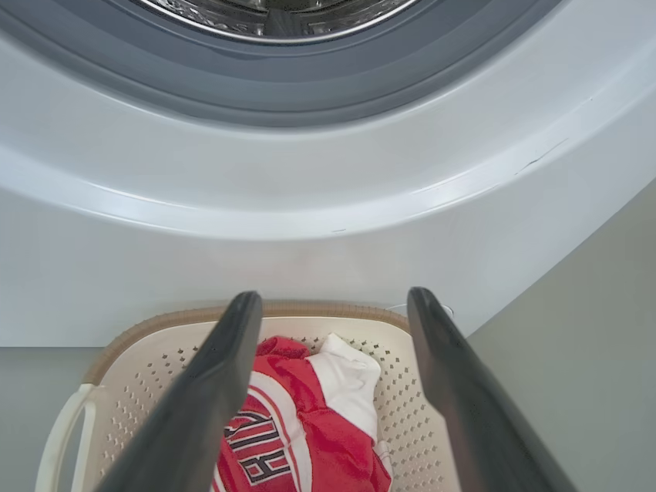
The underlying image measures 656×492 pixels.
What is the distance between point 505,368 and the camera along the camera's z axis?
491mm

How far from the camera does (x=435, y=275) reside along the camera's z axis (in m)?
0.31

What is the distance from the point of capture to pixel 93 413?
232 millimetres

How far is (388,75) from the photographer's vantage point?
0.662ft

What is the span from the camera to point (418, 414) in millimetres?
355

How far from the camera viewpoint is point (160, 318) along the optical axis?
0.30 meters

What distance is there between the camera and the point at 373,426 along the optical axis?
1.100 ft

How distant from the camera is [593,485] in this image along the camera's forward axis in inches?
17.78
